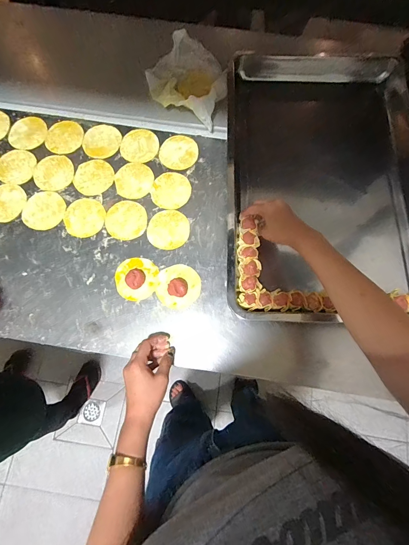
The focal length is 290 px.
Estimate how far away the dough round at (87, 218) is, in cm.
58.4
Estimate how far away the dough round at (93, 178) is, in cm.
61.3
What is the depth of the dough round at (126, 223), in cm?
58.7
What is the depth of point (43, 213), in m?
0.586
